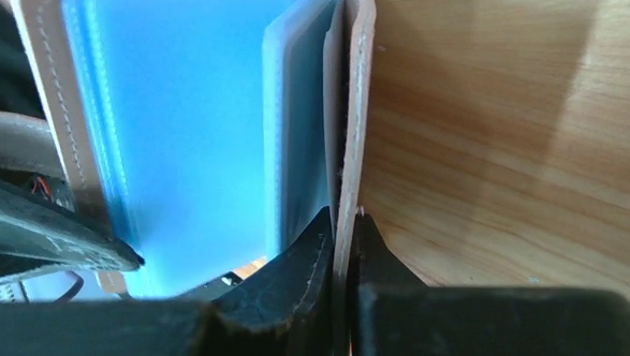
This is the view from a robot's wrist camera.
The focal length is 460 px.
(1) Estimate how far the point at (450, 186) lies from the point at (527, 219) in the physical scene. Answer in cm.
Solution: 2.4 cm
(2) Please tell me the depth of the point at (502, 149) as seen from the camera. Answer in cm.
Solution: 11.6 cm
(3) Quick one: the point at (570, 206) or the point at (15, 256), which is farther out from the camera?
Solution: the point at (15, 256)
